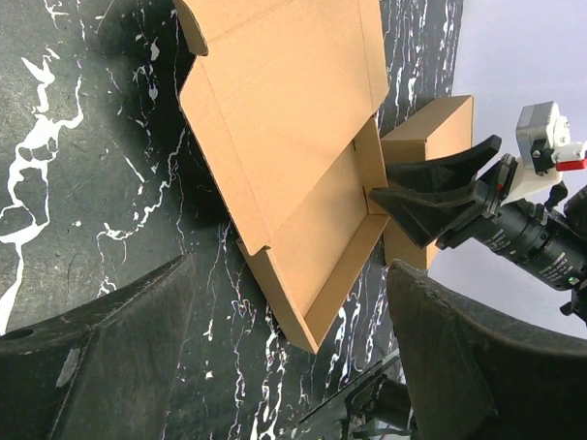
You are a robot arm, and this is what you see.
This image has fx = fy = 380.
What's the as-the-crow-flies distance from the spot at pixel (383, 205) to the spot at pixel (121, 208), in meters? -> about 0.277 m
What depth would a depth sensor at the camera report for the spot at pixel (573, 143), in meters? -> about 0.273 m
Depth estimate for the spot at pixel (372, 253), please. Use meters. -> about 0.510 m
Which lies at a shorter distance from the camera: the spot at pixel (31, 85) or the spot at pixel (121, 208)? -> the spot at pixel (31, 85)
